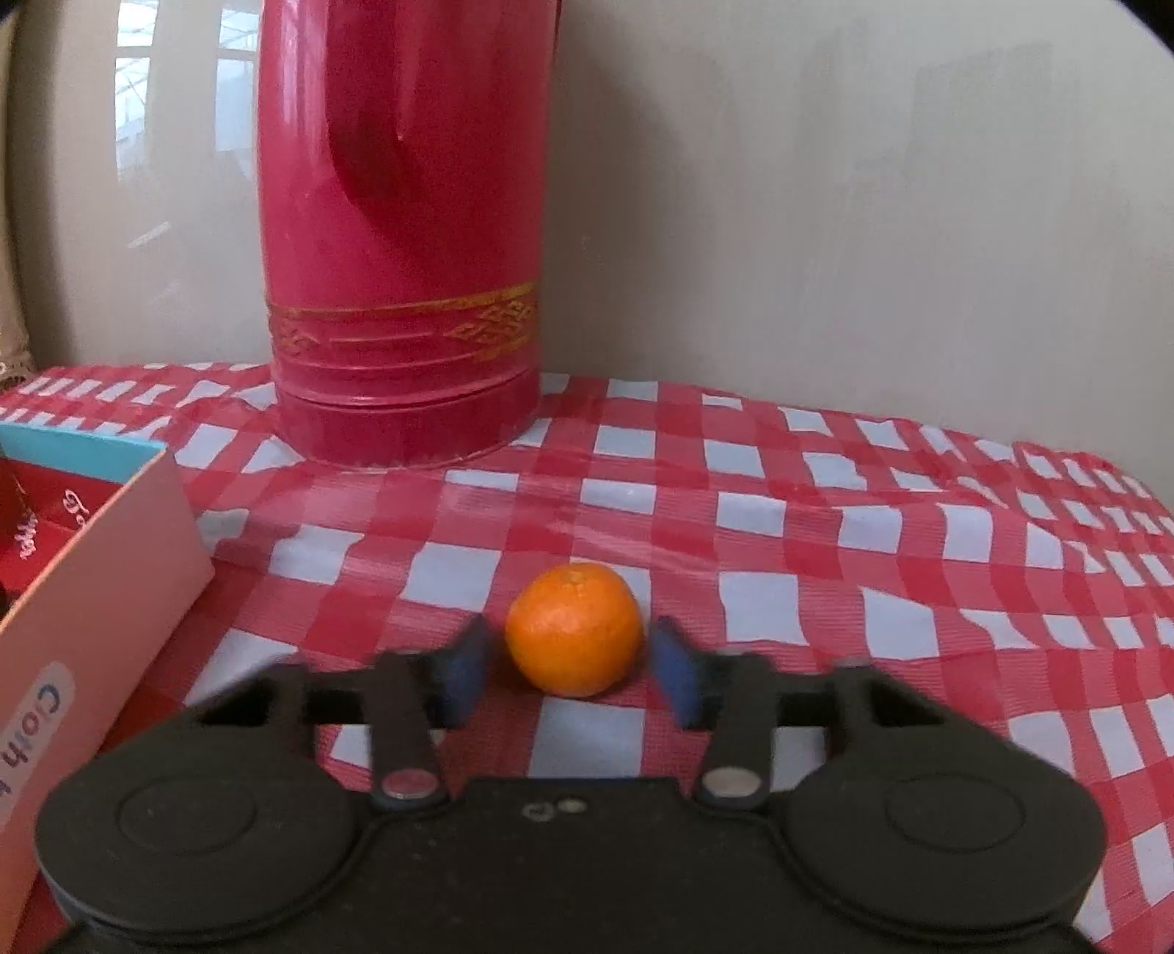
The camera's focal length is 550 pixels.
Say the depth of the box seen at 111,617. Roughly is fine. Reply in plain English.

I'd say 12 centimetres.

Along the viewing direction, how far away is the small brown orange-ended fruit seen at 572,627? Roughly is fine. Reply in plain English.

Roughly 14 centimetres.

Determine whether the small brown orange-ended fruit seen at 572,627 is wider than 6.2 centimetres. Reply YES or NO.

NO.

Q: distance between the small brown orange-ended fruit seen at 572,627 and the box seen at 111,617? Roughly is fine. Reply in plain English.

Around 14 centimetres.

